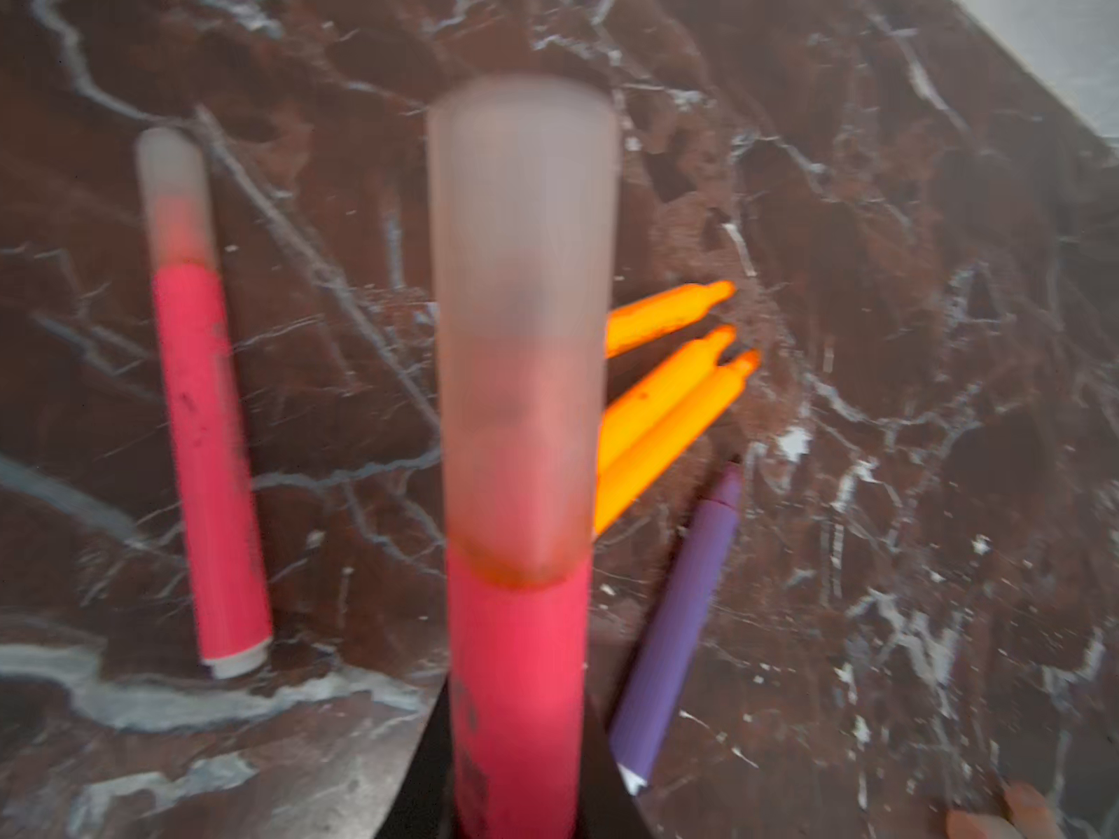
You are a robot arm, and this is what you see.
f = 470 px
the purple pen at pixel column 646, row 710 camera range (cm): 16
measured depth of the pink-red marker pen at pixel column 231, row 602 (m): 0.12
